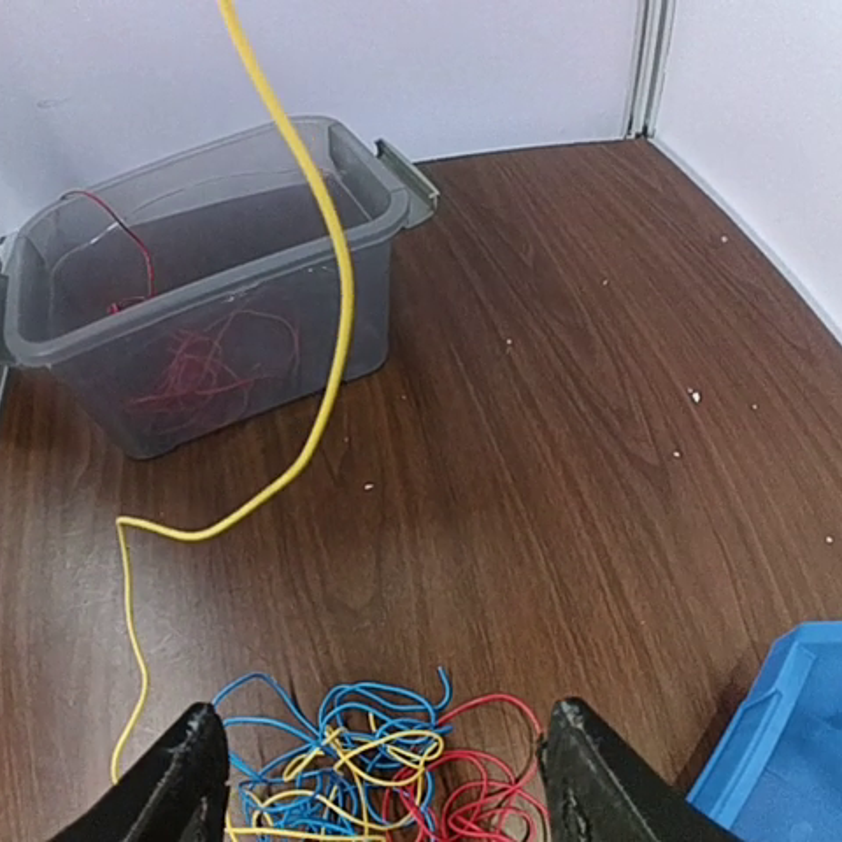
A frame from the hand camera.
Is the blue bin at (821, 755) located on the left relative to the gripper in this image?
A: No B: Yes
A: No
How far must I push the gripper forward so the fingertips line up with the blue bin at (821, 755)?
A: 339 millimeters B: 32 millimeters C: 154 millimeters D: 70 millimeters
D: 70 millimeters
